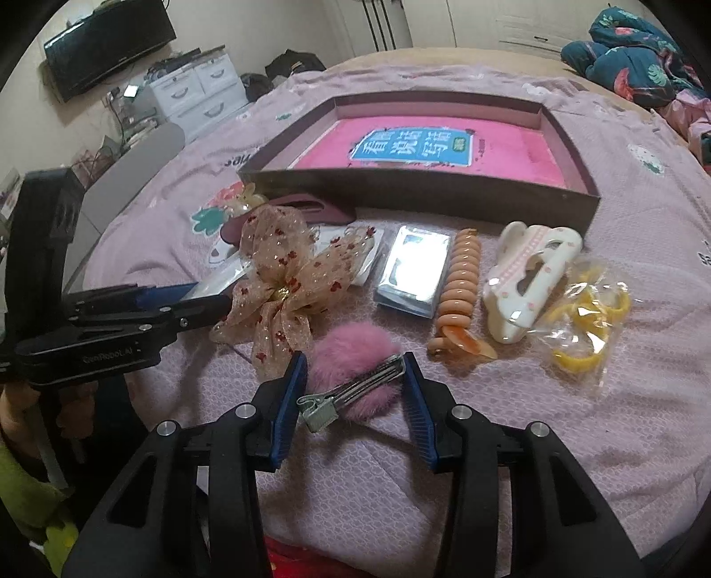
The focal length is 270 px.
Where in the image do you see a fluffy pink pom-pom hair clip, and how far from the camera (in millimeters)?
(351, 378), 104 millimeters

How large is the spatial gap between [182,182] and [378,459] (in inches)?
18.70

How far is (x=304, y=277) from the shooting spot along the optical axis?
5.46 inches

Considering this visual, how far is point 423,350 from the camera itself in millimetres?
129

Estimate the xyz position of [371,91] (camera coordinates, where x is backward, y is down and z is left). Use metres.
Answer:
(-0.394, -0.361, -0.033)

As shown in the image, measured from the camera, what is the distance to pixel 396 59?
786 millimetres

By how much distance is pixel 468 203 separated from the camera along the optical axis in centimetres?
16.5

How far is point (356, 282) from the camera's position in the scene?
153 mm

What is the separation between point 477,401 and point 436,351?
32 millimetres

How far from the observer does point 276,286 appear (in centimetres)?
14.8

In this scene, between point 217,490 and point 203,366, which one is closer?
point 217,490

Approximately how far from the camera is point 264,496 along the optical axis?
0.353ft

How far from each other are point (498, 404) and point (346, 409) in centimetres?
6.7

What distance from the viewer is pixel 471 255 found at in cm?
13.9

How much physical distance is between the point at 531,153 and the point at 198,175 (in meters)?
0.46

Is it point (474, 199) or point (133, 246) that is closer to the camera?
point (474, 199)

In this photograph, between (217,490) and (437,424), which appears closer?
(217,490)

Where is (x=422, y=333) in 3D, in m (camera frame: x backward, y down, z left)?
(-0.135, 0.021, -0.035)

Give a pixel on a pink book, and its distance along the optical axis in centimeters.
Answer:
(427, 151), 24.0 centimeters

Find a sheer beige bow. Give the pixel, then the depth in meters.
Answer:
(284, 284), 0.146 meters

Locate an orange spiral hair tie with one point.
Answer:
[459, 284]
